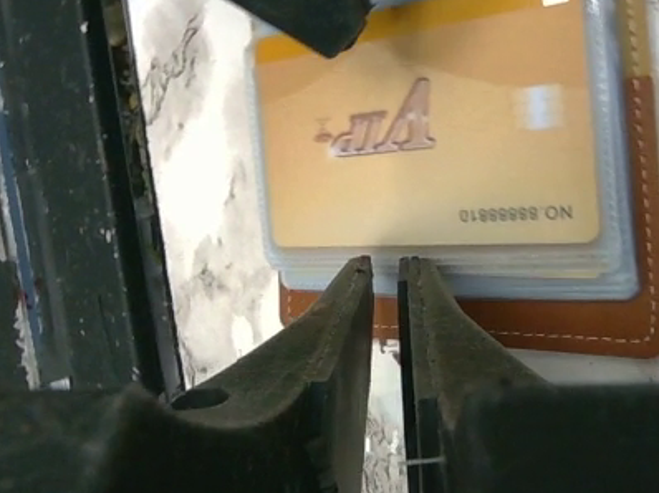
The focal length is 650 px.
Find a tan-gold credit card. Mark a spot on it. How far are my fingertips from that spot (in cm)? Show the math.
Where the fingertips would meet: pixel (390, 273), depth ≈ 14.9 cm
Tan-gold credit card: pixel (446, 133), depth ≈ 14.2 cm
Forward = object depth - fingertip depth = 14.2 - 14.9 = -0.7 cm
Right of the fingertips ≈ 1.2 cm
Down from the fingertips ≈ -3.2 cm
Straight-line distance = √(forward² + right² + down²) = √((-0.7)² + 1.2² + (-3.2)²) = 3.5 cm
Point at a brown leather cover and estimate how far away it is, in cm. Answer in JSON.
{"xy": [630, 328], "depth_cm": 13.7}
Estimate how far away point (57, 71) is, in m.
0.239
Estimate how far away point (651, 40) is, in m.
0.130
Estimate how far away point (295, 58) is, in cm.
16.1
